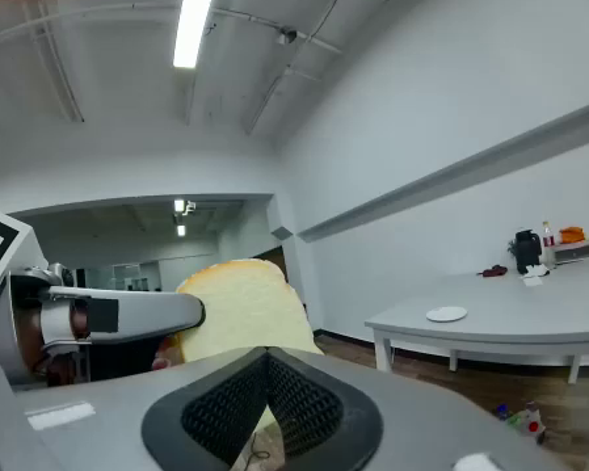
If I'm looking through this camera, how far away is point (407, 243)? 1.521 meters.
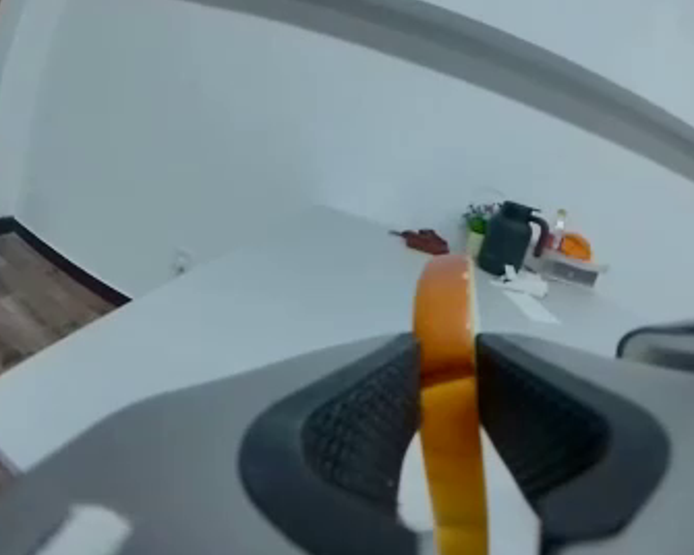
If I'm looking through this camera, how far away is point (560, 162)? 0.853 meters.
